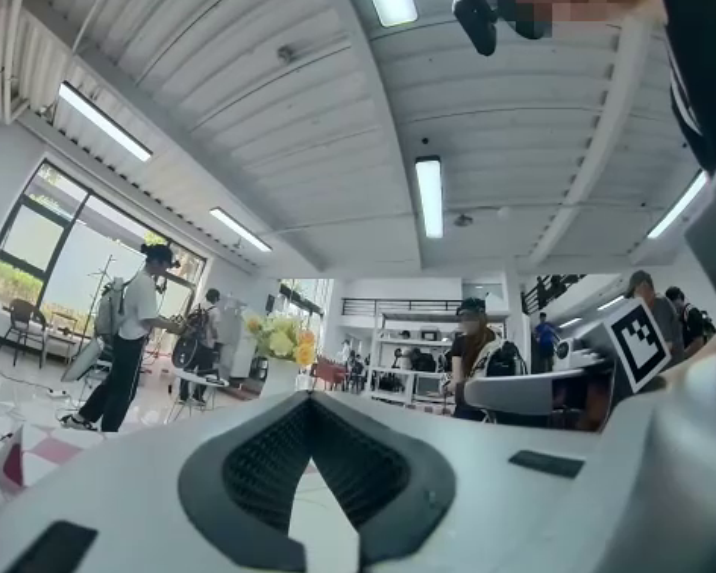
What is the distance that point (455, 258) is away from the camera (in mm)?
4010

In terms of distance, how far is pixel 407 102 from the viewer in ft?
5.11

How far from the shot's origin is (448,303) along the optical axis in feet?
17.19

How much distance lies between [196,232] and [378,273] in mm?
3703

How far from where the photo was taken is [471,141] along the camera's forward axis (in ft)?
6.06

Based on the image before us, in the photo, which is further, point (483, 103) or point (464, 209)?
point (464, 209)

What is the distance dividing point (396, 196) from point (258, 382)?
4658 mm

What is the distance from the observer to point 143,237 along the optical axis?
2963 millimetres

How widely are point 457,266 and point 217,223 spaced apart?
4416 mm

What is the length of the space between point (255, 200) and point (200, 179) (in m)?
0.85

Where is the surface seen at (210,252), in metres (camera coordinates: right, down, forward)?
(-3.130, -0.711, 4.200)

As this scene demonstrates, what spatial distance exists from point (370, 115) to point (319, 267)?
3.10 m

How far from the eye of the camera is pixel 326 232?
356.0cm

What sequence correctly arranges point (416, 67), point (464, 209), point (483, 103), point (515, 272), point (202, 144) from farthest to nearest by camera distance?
1. point (515, 272)
2. point (464, 209)
3. point (202, 144)
4. point (483, 103)
5. point (416, 67)

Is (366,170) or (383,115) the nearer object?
(383,115)

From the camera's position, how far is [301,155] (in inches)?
84.03

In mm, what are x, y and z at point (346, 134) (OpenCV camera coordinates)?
(-64, -1412, 1877)

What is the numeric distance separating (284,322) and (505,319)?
13.044ft

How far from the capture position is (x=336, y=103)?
5.188 feet

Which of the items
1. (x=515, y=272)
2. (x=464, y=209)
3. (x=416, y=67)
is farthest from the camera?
(x=515, y=272)

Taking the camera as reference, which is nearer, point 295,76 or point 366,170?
point 295,76

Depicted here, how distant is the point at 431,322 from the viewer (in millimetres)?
3831

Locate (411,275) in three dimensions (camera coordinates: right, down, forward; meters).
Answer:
(0.988, -0.202, 4.219)
